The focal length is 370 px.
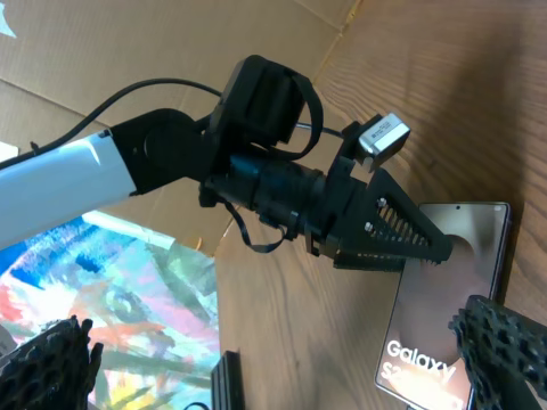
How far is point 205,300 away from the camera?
1050 mm

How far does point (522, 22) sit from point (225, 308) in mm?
639

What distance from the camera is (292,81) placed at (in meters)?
0.307

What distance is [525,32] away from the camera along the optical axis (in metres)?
0.334

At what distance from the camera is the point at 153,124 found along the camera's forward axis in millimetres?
269

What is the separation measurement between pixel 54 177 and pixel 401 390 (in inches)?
12.15

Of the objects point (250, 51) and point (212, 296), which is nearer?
point (250, 51)

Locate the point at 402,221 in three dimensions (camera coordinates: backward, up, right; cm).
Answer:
(-27.2, -1.2, 9.4)

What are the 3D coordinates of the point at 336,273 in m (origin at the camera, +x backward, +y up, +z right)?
(-0.449, -0.083, 0.076)

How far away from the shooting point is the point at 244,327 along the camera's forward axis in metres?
0.626

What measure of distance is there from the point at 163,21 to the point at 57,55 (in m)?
0.218

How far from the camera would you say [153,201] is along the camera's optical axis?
0.876 meters

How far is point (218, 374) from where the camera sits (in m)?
0.601

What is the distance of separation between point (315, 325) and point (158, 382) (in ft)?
3.131

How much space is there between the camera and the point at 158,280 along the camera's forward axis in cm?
99.2

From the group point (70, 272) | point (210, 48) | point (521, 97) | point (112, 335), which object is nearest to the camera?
point (521, 97)

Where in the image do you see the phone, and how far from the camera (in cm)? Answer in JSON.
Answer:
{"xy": [448, 296], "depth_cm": 29.2}

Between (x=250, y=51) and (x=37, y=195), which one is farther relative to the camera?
(x=250, y=51)

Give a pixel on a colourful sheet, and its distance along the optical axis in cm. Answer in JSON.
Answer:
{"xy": [105, 285], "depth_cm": 97.5}
